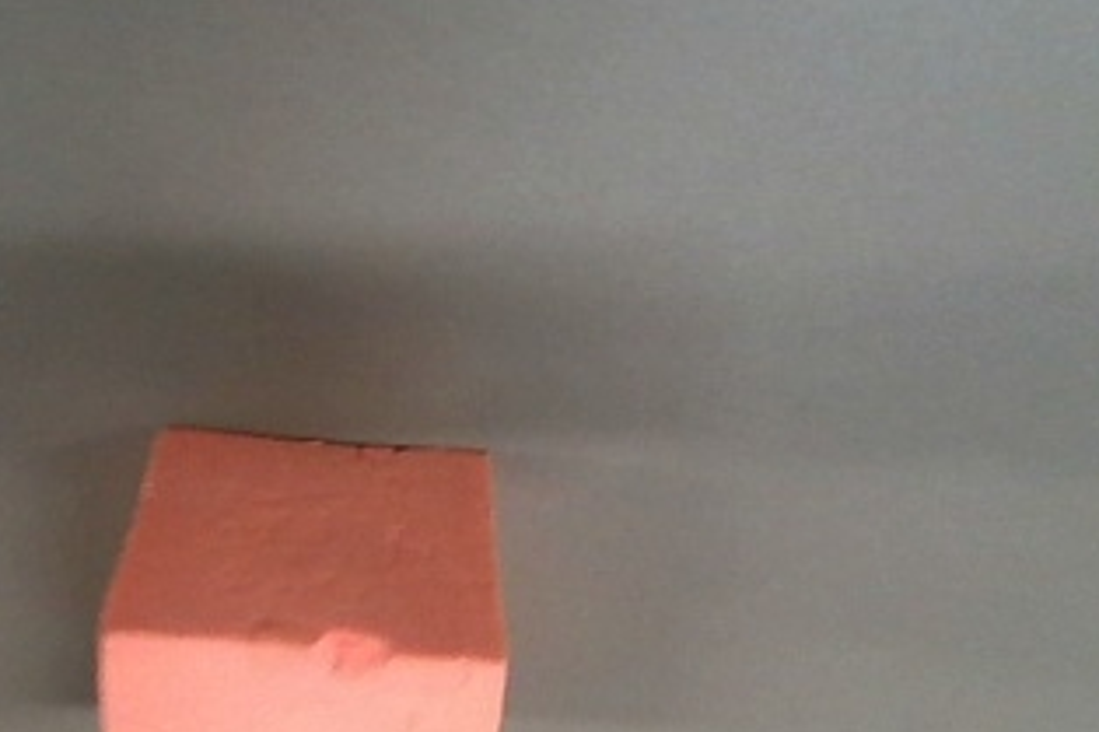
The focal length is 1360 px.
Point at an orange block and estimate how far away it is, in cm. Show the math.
Location: (306, 604)
Endpoints: (101, 669), (502, 698)
Span in the image = √((502 − 101)² + (698 − 669)²) = 402 px
Actual span ≈ 6.0 cm
Depth = focal length × actual span ÷ span in the image = 1360 × 6.0 ÷ 402 = 20.3 cm
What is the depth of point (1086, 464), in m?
0.247
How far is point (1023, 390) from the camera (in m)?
0.240
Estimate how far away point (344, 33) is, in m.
0.215
